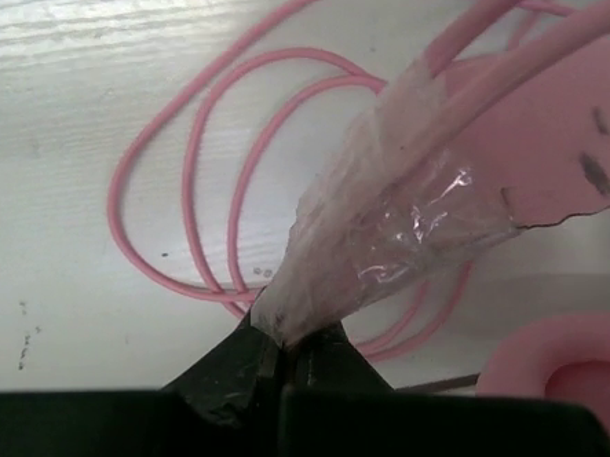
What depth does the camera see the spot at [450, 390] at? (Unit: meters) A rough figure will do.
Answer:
approx. 0.30 m
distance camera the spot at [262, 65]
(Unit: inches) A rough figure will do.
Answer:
approx. 9 in
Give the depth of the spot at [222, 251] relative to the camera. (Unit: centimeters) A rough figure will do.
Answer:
approx. 26 cm
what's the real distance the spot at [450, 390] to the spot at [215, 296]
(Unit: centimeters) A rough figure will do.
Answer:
approx. 14 cm
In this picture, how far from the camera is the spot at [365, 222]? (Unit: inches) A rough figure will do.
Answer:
approx. 4 in
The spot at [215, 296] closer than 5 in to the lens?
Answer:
no
